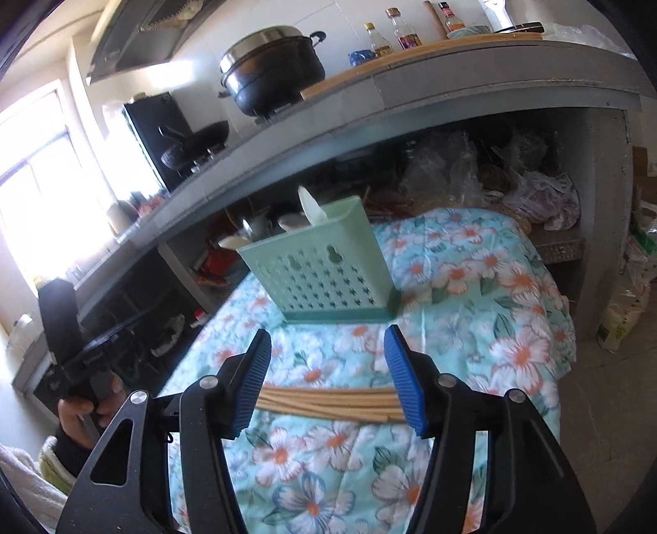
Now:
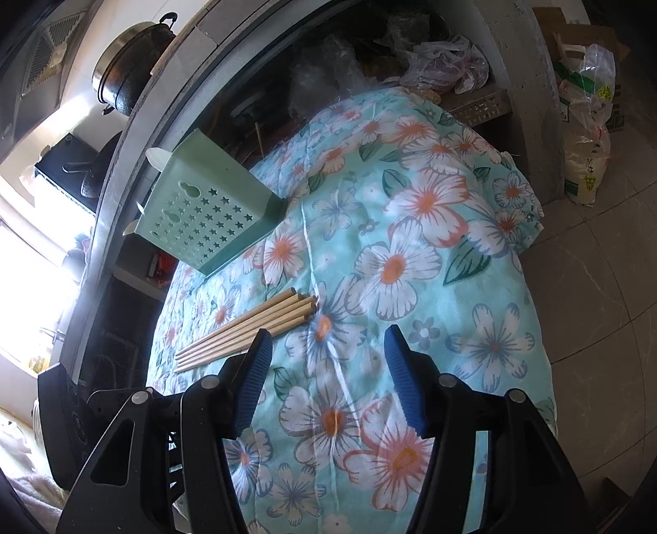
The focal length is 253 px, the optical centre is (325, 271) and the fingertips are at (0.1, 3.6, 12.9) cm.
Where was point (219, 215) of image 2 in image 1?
[345, 286]
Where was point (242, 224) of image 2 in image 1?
[360, 303]
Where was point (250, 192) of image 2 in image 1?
[380, 280]
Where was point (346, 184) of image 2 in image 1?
[466, 311]
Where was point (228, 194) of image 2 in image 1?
[366, 275]
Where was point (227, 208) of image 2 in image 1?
[357, 285]
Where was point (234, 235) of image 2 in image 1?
[346, 306]
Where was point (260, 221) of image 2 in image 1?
[381, 309]
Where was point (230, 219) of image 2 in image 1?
[352, 294]
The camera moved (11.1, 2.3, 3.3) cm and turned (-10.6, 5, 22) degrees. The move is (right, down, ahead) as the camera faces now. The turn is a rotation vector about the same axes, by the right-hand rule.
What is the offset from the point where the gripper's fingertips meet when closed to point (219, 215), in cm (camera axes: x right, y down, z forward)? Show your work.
In image 1: (345, 286)
Lens distortion: too large to triangulate
Depth ≈ 25.9 cm
Right of the camera ≈ -11.7 cm
Down from the camera ≈ -6.2 cm
From the fingertips = (right, down, depth) − fingertips = (-11.7, -6.2, 25.9) − (0.1, 3.6, 12.9) = (-11.8, -9.8, 13.0) cm
Would the fingertips close on that exact spot? no
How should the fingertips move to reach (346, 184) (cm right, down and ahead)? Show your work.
In image 1: (466, 311)
Lens distortion: too large to triangulate
Depth ≈ 22.6 cm
Right of the camera ≈ 2.0 cm
Down from the camera ≈ -8.1 cm
From the fingertips = (right, down, depth) − fingertips = (2.0, -8.1, 22.6) − (0.1, 3.6, 12.9) = (1.9, -11.7, 9.7) cm
Would the fingertips close on that exact spot? no
